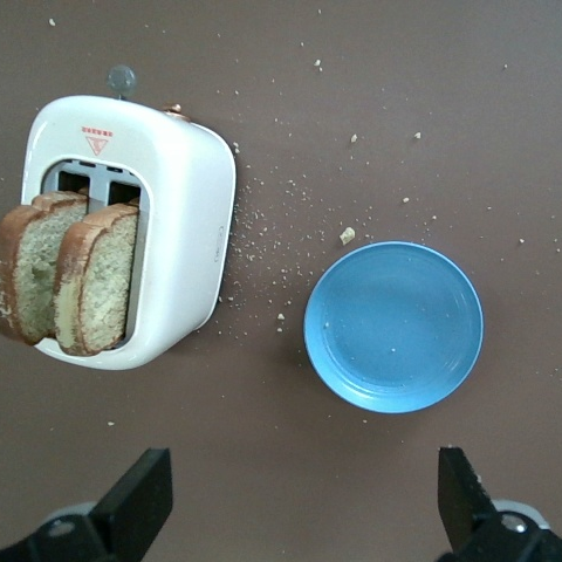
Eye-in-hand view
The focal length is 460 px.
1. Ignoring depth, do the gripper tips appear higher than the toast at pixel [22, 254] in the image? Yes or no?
No.
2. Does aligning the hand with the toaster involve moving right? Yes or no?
No.
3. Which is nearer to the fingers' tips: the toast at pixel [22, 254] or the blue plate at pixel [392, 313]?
toast
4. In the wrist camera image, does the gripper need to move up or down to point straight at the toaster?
up
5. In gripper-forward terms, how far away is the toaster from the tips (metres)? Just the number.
0.192
